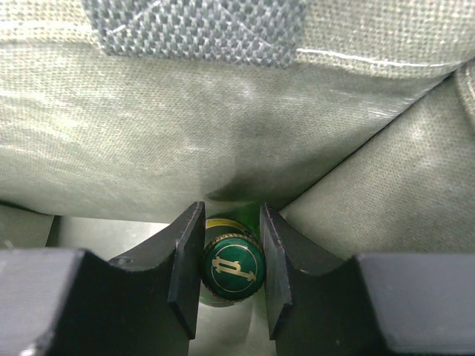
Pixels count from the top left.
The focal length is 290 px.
Measured at the fingertips, my distance to the cap at pixel (x=235, y=267) is 4 cm.
